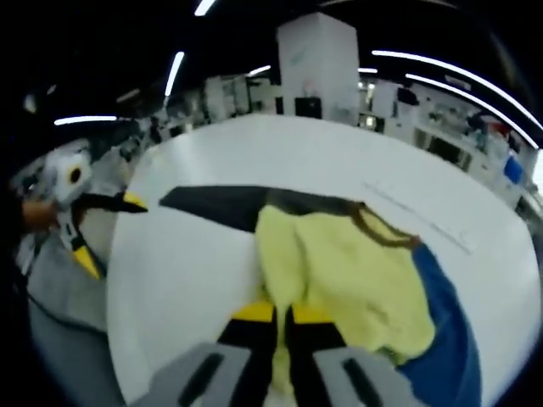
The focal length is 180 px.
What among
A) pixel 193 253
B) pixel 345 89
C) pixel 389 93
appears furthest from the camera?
pixel 345 89

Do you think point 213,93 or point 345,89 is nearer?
point 345,89

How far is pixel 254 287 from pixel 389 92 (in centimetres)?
243.1

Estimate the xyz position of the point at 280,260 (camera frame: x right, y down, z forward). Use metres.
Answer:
(0.002, 0.050, 0.214)

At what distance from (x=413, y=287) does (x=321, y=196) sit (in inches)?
9.23

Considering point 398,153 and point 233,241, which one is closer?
point 233,241

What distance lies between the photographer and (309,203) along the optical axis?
0.321m

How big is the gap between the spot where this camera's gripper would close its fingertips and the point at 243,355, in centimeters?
7.7

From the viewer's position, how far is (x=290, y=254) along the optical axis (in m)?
0.222

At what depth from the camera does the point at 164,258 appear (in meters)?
0.248

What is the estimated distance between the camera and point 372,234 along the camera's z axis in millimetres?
246

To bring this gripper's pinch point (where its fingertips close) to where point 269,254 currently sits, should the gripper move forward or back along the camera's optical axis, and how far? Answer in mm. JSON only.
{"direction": "forward", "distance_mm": 91}

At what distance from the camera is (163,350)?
5.29 inches

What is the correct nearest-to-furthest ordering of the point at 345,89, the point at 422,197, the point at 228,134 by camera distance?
the point at 422,197, the point at 228,134, the point at 345,89

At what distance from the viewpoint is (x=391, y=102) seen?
4.829ft

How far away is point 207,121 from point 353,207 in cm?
565.1

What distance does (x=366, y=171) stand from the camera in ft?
1.385

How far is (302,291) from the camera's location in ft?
0.614

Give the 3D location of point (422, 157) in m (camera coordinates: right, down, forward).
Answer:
(0.608, -0.265, 0.534)

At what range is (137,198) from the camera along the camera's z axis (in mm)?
218

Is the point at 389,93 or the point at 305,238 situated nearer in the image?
the point at 305,238

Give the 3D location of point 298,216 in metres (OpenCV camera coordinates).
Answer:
(0.032, -0.005, 0.292)

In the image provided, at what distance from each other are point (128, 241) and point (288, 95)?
308.7cm

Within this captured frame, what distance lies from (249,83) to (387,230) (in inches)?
239.17

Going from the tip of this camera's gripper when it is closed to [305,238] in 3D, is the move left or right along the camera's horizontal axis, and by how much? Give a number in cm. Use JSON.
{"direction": "right", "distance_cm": 2.5}

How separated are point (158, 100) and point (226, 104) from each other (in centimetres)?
218.5

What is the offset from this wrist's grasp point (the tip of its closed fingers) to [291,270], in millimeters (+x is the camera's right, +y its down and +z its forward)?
(4, 4, 79)
